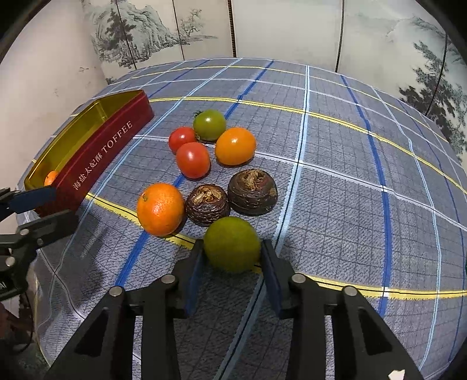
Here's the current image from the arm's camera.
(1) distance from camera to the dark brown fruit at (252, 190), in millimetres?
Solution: 128 mm
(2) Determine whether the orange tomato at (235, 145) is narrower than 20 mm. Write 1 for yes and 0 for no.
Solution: 0
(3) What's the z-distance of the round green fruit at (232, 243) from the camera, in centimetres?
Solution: 9.9 cm
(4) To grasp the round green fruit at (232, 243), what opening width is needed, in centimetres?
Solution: 3.4 cm
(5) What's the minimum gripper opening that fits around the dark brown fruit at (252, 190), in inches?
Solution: 1.5 in
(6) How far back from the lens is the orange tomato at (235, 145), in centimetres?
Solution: 15.4 cm
